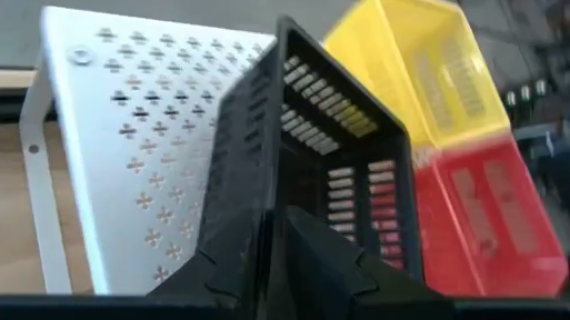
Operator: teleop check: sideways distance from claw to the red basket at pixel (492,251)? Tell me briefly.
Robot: 8.3 inches to the right, more or less.
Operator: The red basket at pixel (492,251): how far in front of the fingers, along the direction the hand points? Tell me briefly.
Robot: Close to 6.5 inches.
